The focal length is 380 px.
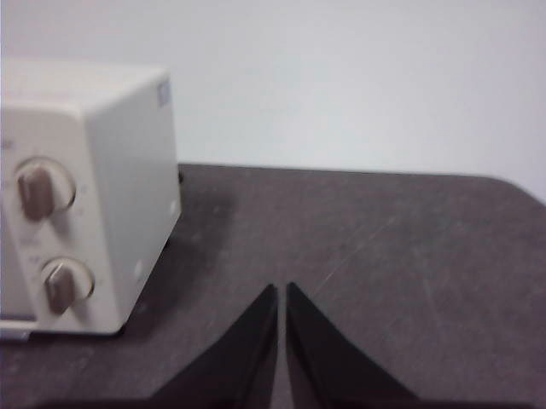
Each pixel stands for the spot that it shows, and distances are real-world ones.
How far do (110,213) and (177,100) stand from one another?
46.2 cm

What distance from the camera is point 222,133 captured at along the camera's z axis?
0.710m

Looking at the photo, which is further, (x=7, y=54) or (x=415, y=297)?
(x=7, y=54)

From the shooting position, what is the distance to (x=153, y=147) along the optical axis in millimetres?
350

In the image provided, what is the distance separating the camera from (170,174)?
0.409 m

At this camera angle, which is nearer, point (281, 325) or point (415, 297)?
point (281, 325)

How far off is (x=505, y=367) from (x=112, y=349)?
13.06 inches

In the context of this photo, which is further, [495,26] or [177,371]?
[495,26]

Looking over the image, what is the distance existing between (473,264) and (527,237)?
136 mm

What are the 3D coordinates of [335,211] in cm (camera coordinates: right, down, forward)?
(8.4, 1.3, 58.0)

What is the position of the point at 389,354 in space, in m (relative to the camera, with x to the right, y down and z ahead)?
(0.095, 0.131, 0.334)

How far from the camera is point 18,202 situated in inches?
9.77

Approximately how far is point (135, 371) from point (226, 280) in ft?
0.434

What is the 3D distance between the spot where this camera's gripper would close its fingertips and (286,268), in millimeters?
319

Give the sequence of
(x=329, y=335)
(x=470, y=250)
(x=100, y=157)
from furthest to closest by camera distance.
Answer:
(x=470, y=250) → (x=100, y=157) → (x=329, y=335)

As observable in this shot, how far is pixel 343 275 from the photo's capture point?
435 mm

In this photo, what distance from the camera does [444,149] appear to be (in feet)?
2.394

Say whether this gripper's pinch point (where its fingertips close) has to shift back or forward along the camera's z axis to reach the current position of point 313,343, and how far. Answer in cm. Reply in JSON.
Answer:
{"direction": "back", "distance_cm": 4.1}

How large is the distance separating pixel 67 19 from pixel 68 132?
514 millimetres

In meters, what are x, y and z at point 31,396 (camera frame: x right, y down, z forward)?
(-0.179, 0.140, 0.276)

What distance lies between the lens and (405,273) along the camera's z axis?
17.48 inches

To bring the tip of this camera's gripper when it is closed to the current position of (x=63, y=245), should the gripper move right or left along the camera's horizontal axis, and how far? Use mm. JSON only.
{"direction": "left", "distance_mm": 148}

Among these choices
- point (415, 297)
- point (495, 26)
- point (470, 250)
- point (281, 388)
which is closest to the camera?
point (281, 388)

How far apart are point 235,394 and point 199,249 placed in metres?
0.409

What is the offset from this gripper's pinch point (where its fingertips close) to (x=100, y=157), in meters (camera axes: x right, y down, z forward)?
(-0.115, -0.059, 0.122)

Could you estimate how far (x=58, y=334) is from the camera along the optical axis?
331mm

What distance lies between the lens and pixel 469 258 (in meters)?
0.483
